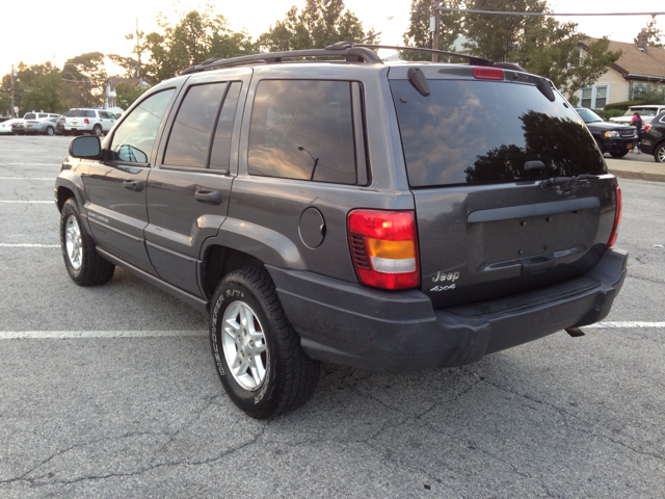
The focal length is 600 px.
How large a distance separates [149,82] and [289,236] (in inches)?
1976

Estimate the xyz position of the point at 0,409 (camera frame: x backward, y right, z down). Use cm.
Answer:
(-318, -176, 84)

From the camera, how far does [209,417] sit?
315 centimetres

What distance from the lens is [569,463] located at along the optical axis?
2762 millimetres

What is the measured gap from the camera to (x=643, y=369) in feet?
12.3

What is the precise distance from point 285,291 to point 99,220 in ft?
8.20

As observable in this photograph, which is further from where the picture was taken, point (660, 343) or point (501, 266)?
point (660, 343)

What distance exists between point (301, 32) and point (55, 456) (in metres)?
48.0

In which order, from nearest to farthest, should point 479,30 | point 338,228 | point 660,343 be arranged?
point 338,228 < point 660,343 < point 479,30

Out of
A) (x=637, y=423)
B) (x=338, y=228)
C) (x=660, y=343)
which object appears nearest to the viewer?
(x=338, y=228)

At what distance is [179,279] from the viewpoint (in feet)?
12.2

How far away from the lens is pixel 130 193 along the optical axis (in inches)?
165

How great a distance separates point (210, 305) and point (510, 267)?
1673 mm

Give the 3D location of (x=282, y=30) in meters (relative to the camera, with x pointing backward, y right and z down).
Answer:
(-49.56, -4.16, -18.04)

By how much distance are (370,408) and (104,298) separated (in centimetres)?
282

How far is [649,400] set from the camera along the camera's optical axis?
11.0 ft

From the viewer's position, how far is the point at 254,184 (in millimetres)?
3059

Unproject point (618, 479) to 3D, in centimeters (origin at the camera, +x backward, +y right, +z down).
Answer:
(-263, 126, 101)

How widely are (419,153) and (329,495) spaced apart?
4.95ft

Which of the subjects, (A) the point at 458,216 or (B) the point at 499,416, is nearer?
(A) the point at 458,216

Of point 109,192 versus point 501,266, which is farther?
point 109,192

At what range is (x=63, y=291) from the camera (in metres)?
5.24

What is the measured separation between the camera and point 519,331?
9.18 ft
